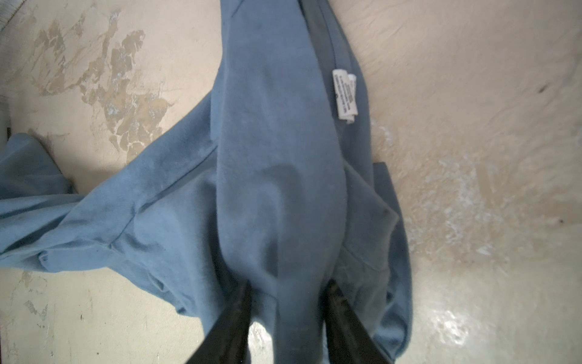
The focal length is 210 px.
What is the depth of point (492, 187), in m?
0.113
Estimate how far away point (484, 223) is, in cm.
11.4
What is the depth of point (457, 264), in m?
0.118
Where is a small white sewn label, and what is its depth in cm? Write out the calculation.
Pixel: (342, 82)
Endpoints: (341, 69), (348, 121)
Apparent size = √((348 - 341)² + (121 - 69)²) = 52 px
Actual size ≈ 2.8 cm
Depth = focal length · actual size / apparent size = 210 · 2.8 / 52 = 11.3 cm
